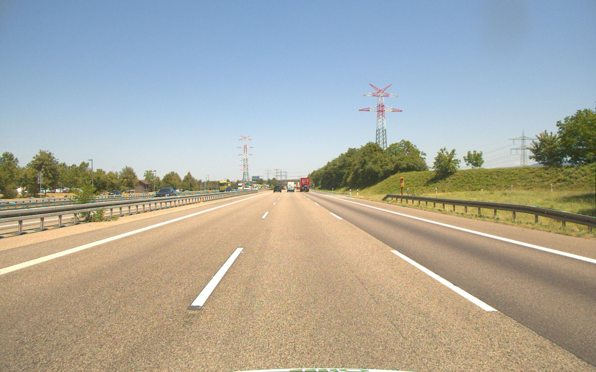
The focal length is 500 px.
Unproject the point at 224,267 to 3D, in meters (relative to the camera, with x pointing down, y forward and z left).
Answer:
(1.51, 9.38, 1.46)

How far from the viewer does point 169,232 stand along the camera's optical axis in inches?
635

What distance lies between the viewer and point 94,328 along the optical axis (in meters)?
5.32

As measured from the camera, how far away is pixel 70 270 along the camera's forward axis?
8.84 meters

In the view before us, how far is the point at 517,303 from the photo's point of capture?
6671 millimetres

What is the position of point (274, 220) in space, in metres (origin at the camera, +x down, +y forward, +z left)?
(1.60, 22.31, 1.27)

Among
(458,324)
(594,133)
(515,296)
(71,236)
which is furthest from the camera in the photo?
(594,133)

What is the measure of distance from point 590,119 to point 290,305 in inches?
779

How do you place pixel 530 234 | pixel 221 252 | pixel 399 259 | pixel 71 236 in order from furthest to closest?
pixel 530 234, pixel 71 236, pixel 221 252, pixel 399 259

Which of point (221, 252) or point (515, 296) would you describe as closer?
point (515, 296)

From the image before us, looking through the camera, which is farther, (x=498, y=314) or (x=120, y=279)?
(x=120, y=279)

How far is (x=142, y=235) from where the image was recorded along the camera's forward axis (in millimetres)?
15058

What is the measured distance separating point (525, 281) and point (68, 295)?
6.99 m

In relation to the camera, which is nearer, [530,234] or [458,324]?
[458,324]

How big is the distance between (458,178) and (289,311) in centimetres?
7644

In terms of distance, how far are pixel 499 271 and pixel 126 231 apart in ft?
38.2

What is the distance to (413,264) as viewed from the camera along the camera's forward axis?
9965 mm

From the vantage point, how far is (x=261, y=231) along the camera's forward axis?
1690cm

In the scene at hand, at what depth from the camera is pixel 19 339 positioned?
4.91m

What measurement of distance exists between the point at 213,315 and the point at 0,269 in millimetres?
5309

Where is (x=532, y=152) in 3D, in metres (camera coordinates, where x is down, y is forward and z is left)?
(-4.17, 71.88, -32.93)

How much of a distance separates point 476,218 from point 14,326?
21857 mm

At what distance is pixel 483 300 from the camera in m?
6.85
